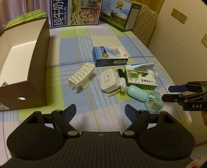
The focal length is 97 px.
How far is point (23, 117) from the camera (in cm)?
18.5
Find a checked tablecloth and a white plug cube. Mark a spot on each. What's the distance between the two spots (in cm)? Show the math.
Checked tablecloth: at (82, 42), depth ~ 39.8 cm
White plug cube: at (109, 82), depth ~ 25.6 cm
Gap in the image plane ~ 20.3 cm
Depth gap = 39.8 - 25.6 = 14.2 cm
Straight-line distance = sqrt(gap in the image plane**2 + depth gap**2) = sqrt(20.3**2 + 14.2**2) = 24.8 cm
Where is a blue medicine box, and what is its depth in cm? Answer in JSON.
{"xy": [110, 56], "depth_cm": 31.8}
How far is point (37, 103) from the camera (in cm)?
19.7
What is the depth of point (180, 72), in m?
0.683
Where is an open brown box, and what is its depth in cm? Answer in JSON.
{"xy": [37, 72], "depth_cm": 18.7}
